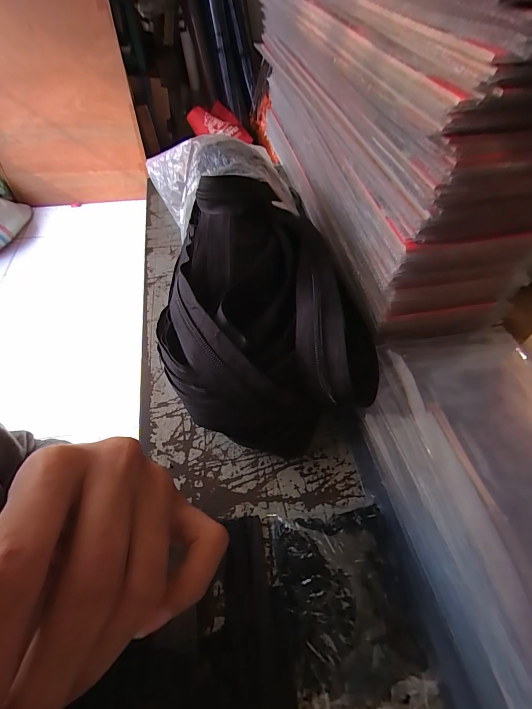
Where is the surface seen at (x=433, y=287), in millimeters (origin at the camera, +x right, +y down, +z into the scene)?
(140, -56, 275)

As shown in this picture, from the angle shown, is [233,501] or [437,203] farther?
[233,501]

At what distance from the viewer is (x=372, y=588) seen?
20.5cm

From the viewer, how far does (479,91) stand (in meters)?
0.171

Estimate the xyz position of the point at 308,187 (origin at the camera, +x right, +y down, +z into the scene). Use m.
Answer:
(0.059, -0.228, 0.451)

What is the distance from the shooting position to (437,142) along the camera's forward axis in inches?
7.45

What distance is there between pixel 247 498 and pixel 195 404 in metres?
0.101

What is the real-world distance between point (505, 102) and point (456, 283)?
0.429 feet

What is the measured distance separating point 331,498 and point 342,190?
28.6 cm

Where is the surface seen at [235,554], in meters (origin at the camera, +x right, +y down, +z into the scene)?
(-0.022, 0.147, 0.242)

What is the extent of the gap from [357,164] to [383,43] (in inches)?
3.40

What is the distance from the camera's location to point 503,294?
0.289 m

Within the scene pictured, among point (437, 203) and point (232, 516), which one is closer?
point (437, 203)

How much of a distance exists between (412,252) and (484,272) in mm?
81

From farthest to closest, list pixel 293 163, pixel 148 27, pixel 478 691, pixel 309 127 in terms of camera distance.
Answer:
1. pixel 148 27
2. pixel 293 163
3. pixel 309 127
4. pixel 478 691

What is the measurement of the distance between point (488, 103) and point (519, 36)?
0.026 metres

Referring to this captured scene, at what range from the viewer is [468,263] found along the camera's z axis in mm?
261

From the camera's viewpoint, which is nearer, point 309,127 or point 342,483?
point 342,483

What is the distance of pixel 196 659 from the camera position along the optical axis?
20.9cm

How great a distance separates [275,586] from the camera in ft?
0.762

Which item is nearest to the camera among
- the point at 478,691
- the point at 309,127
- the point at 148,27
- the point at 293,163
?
the point at 478,691

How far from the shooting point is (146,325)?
1.205 feet

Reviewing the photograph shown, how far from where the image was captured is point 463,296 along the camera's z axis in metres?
0.287
